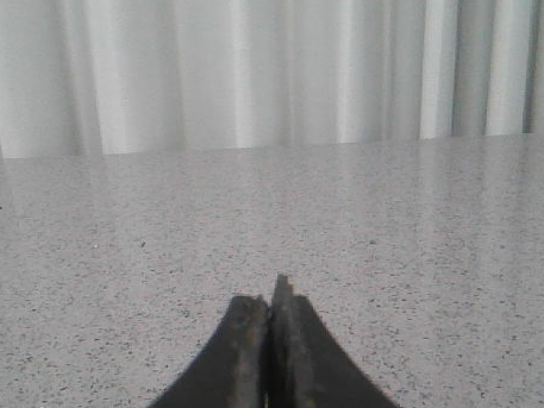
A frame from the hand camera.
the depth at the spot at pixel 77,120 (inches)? 29.8
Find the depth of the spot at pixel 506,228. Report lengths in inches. 17.7
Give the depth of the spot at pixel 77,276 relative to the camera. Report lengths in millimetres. 402
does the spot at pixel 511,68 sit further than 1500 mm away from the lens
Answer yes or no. no
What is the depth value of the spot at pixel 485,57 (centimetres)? 74.8
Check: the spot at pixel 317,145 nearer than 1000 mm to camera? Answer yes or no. yes
